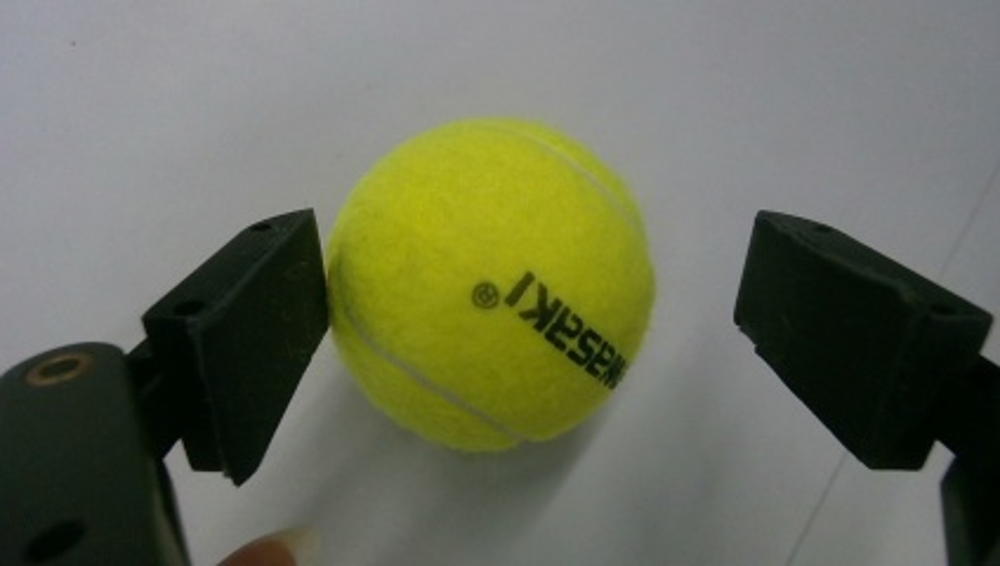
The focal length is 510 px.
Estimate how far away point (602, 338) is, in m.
0.086
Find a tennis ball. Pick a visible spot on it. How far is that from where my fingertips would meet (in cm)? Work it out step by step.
Where the fingertips would meet: at (522, 260), depth ≈ 10.8 cm
Tennis ball: at (491, 270), depth ≈ 8.1 cm
Ahead = object depth − fingertip depth = 8.1 − 10.8 = -2.7 cm
Right of the fingertips ≈ -0.6 cm
Down from the fingertips ≈ 0.3 cm
Distance = √(ahead² + right² + down²) = √((-2.7)² + (-0.6)² + 0.3²) = 2.8 cm
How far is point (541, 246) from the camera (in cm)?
8.1
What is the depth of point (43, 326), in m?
0.127
